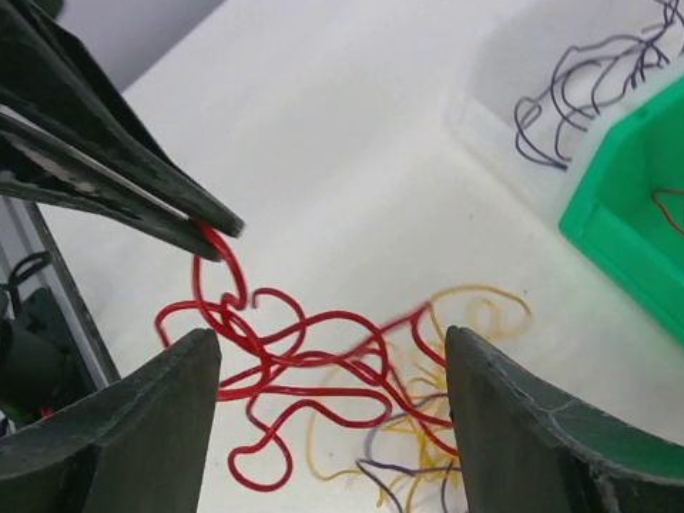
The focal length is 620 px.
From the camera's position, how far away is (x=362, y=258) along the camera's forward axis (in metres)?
0.435

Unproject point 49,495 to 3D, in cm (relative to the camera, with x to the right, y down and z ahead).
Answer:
(-3.0, 2.5, 6.2)

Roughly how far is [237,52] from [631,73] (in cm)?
38.0

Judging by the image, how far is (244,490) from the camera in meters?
0.381

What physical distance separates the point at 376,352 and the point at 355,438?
0.055 m

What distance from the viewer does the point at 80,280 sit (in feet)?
1.808

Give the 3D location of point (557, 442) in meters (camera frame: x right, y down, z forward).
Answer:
(0.028, 0.024, 0.079)

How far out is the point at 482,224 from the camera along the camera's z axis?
0.409 meters

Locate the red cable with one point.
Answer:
(298,352)

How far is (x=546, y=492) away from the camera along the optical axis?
78mm

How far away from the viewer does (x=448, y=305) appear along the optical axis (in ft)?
1.278

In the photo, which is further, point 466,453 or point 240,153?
point 240,153

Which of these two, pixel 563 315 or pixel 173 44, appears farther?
pixel 173 44

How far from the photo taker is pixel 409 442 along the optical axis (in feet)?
1.161

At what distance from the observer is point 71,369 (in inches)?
18.90

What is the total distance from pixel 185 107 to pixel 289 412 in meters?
0.356

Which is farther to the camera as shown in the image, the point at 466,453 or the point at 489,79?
the point at 489,79

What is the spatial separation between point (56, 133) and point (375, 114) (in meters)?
0.389
